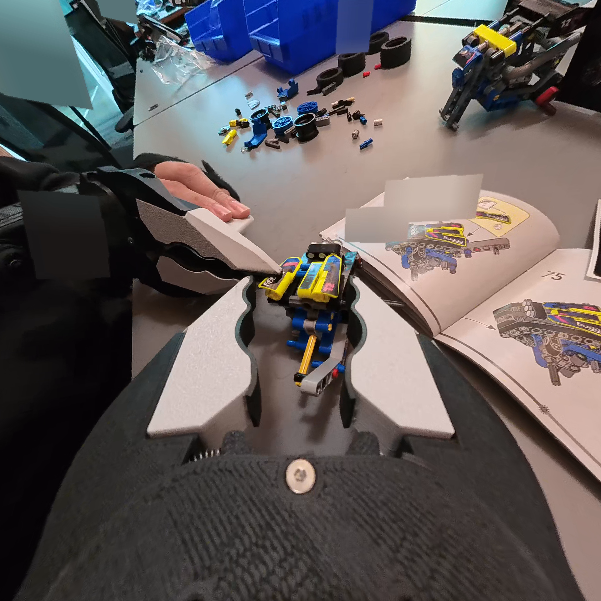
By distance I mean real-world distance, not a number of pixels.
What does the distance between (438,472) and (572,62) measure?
0.354m

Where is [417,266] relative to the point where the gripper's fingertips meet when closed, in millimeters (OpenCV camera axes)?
(77, -8, 13)

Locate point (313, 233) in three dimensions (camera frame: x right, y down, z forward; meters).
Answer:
(0.012, -0.064, 0.243)

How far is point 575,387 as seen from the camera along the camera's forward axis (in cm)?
11.8

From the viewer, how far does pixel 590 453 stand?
0.353 ft

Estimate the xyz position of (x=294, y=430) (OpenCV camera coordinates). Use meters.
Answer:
(-0.004, 0.080, 0.155)

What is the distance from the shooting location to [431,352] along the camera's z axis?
0.273ft

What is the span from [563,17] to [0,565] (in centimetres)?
53.1

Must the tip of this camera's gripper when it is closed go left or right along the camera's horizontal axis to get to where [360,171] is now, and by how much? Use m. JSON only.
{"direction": "right", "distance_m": 0.065}

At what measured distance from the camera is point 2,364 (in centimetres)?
17.1

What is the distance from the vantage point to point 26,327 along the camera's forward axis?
0.183 metres

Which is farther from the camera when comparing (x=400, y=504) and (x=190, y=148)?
(x=190, y=148)

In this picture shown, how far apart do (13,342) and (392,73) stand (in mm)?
536

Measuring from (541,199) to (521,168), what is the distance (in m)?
0.040

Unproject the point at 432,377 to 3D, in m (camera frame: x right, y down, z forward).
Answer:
(0.039, 0.023, 0.075)

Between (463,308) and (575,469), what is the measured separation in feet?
0.283

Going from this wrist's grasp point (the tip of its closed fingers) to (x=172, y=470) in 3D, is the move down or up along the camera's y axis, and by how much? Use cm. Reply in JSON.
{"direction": "down", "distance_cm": 5.1}

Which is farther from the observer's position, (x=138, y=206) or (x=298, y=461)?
(x=138, y=206)

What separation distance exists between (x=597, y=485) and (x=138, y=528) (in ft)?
0.572

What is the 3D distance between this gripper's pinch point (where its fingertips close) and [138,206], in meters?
0.115

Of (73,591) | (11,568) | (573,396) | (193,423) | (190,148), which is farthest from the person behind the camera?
(190,148)

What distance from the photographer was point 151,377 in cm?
7.4

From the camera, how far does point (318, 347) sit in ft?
0.578

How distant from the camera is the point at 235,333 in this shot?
91 millimetres

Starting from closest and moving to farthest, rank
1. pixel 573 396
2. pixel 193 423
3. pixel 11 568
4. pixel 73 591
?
pixel 73 591 → pixel 193 423 → pixel 573 396 → pixel 11 568

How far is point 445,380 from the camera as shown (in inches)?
2.91

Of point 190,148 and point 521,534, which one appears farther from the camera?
point 190,148
